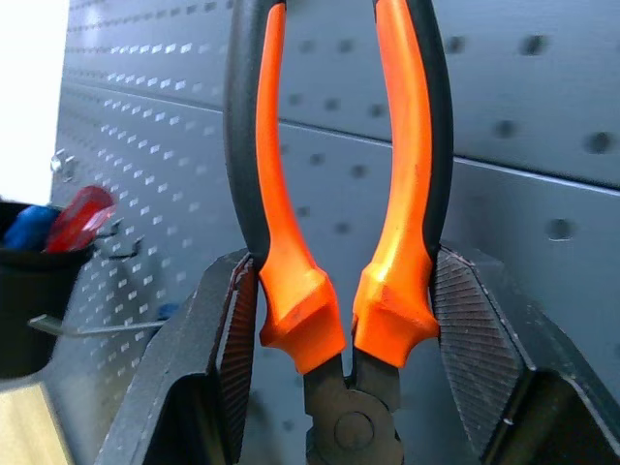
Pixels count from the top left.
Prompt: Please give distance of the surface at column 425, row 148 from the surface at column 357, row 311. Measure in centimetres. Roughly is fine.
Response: about 4 centimetres

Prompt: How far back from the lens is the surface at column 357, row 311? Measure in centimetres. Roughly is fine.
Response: about 9 centimetres

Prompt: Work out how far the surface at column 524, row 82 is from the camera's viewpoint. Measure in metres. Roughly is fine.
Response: about 0.12 metres

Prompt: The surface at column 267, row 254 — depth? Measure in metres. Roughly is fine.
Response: about 0.09 metres

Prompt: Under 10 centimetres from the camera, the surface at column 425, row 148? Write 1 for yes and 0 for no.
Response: 1

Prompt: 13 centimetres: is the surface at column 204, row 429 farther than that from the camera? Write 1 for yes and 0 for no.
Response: 0

